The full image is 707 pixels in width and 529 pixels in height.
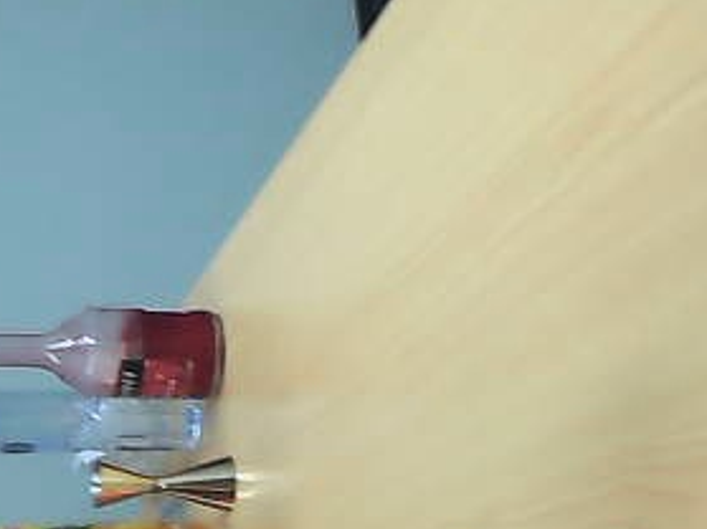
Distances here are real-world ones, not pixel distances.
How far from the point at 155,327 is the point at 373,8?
6.002ft

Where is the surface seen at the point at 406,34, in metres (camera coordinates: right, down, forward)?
(0.033, -0.147, 0.739)

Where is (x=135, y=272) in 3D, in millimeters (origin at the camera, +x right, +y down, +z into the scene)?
(-438, 15, 2288)

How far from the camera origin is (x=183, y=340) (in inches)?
43.49

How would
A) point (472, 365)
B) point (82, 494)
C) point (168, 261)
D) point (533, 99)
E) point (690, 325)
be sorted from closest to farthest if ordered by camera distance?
point (690, 325) < point (533, 99) < point (472, 365) < point (82, 494) < point (168, 261)

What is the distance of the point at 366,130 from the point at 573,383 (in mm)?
303

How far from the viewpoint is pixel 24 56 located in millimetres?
2378

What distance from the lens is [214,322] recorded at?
1.129 metres

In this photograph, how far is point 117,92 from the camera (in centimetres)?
243.7

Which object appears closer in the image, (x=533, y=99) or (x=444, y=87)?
(x=533, y=99)

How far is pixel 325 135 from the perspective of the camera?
86.7 centimetres

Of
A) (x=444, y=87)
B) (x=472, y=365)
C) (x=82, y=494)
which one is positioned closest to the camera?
(x=472, y=365)

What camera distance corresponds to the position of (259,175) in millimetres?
2497

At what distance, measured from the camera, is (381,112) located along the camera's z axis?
76.9 centimetres

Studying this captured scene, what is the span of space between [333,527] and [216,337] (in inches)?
13.41

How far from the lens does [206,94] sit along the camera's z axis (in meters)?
2.525

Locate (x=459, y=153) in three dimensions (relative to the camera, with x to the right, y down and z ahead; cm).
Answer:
(6.0, -6.4, 66.3)

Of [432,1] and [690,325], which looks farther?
[432,1]

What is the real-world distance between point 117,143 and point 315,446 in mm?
1642

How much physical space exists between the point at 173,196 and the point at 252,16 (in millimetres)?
531

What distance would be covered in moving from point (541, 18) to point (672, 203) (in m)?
0.147

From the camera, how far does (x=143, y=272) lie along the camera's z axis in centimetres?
229.4

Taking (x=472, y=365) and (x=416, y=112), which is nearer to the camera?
(x=472, y=365)
